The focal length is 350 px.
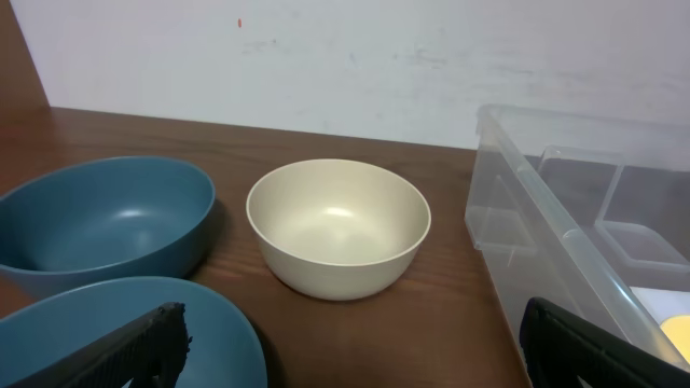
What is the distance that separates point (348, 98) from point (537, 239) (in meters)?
0.420

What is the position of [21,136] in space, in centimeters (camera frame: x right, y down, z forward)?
(-47.9, -8.6, 50.8)

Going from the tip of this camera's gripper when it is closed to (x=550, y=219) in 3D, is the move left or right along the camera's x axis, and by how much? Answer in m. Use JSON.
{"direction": "right", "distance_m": 0.117}

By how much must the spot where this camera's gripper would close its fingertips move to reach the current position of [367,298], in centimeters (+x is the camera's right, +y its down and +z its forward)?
(1.8, 5.7, 21.4)

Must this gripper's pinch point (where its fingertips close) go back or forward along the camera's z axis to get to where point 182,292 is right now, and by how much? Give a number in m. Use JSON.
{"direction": "forward", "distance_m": 0.124}

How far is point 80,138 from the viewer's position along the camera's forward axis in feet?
1.701

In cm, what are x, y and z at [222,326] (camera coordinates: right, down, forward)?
(-7.5, 7.8, 20.8)

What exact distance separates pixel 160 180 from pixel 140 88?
1.079 feet

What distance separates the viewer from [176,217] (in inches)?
13.74

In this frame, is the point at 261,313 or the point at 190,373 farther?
the point at 261,313

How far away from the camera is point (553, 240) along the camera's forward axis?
7.83 inches

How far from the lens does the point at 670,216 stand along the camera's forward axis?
15.93 inches

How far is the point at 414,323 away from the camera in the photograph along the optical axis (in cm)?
29.0

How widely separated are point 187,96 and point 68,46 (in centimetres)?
19.5

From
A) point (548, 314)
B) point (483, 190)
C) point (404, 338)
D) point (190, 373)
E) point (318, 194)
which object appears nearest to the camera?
point (548, 314)

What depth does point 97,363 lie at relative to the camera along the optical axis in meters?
0.067

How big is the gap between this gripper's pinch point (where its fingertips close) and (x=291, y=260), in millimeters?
168

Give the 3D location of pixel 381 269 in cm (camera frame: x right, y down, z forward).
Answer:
(2.6, 5.8, 26.8)

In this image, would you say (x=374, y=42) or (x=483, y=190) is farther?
(x=374, y=42)

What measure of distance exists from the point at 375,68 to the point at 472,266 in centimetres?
34.3

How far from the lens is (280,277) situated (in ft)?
0.957

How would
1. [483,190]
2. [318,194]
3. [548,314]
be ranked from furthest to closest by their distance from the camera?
[318,194] → [483,190] → [548,314]

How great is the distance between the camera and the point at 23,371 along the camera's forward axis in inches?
7.65

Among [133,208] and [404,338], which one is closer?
[404,338]

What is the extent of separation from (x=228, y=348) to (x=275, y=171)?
0.177m

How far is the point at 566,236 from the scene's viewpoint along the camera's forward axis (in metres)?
0.185

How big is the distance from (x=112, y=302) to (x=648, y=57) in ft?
2.363
